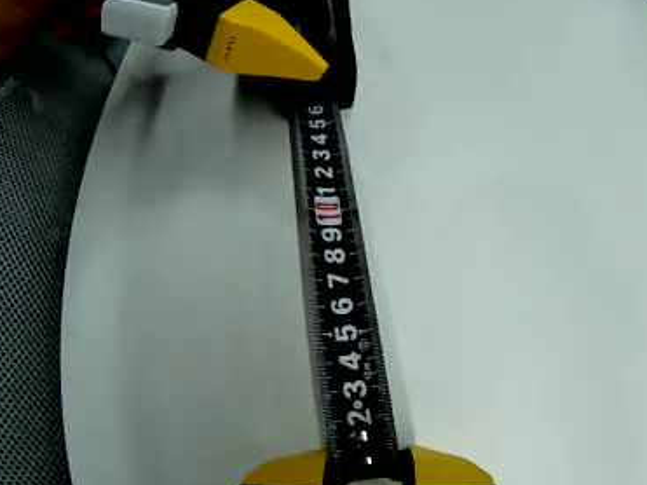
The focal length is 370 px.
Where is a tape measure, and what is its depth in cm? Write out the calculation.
Pixel: (347, 353)
Edges: (305, 297), (370, 286)
Apparent span = √((370 - 305)² + (297 - 286)²) = 66 px
Actual span ≈ 2.3 cm
Depth = focal length · actual span / apparent span = 370 · 2.3 / 66 = 12.9 cm
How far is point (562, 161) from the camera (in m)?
0.165
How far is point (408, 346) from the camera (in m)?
0.140
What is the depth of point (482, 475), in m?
0.083
